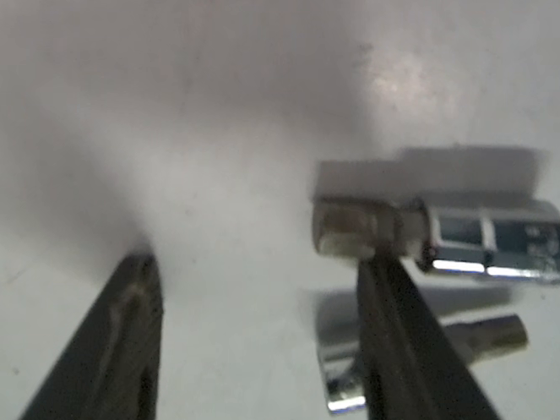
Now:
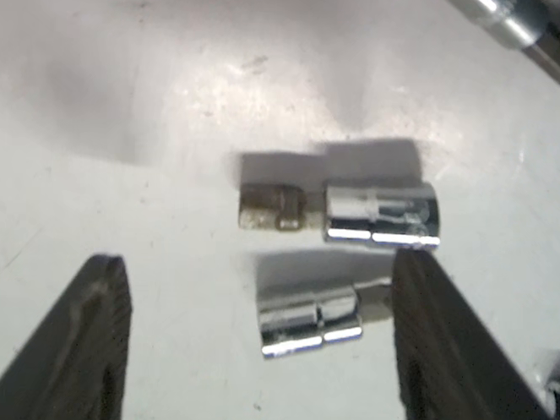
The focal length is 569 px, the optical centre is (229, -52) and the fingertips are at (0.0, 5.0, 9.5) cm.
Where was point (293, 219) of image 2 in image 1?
[386, 246]
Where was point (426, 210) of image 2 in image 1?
[554, 239]
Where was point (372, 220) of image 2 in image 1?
[486, 250]
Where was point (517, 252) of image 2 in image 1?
out of view
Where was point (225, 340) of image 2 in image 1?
[268, 362]
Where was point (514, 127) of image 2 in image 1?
out of view
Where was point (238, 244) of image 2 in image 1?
[303, 265]
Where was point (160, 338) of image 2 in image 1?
[194, 361]
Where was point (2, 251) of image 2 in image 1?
[4, 265]
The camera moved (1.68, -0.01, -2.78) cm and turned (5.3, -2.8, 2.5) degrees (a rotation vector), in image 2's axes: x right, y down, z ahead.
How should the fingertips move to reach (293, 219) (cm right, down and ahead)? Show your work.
Match in image 1: (386, 246)
Lens distortion: small
With the camera's turn undone = (386, 246) rotated by (-5.3, 2.8, -2.5) degrees = (441, 314)
Parallax in x = 441 - 293 = 148 px
Pixels from centre = 441 - 229 = 212 px
Depth = (focal length * move right - pixels from centre * move ahead) / parallax = (569 * 1.68 - 212 * (-2.78)) / 148 = (955.92 - (-589.36)) / 148 = 1545.28 / 148 = 10.4 cm
Right of the camera ~ 1.2 cm
Down from the camera ~ 4.6 cm
From the fingertips = (right, down, depth) - fingertips = (1.2, 4.6, 10.4) - (0.0, 5.0, 9.5) = (1.2, -0.4, 0.9) cm
If I closed now, would that point be between the fingertips? maybe
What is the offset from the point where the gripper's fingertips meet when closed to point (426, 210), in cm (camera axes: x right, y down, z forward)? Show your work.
Match in image 1: (554, 239)
Lens distortion: small
With the camera's turn undone = (554, 239) rotated by (-5.3, 2.8, -2.5) degrees = (626, 303)
Parallax in x = 626 - 426 = 200 px
Pixels from centre = 626 - 229 = 397 px
Depth = (focal length * move right - pixels from centre * move ahead) / parallax = (569 * 1.68 - 397 * (-2.78)) / 200 = (955.92 - (-1103.66)) / 200 = 2059.58 / 200 = 10.3 cm
Right of the camera ~ 3.5 cm
Down from the camera ~ 4.4 cm
From the fingertips = (right, down, depth) - fingertips = (3.5, 4.4, 10.3) - (0.0, 5.0, 9.5) = (3.5, -0.6, 0.8) cm
If I closed now, would that point be between the fingertips? maybe
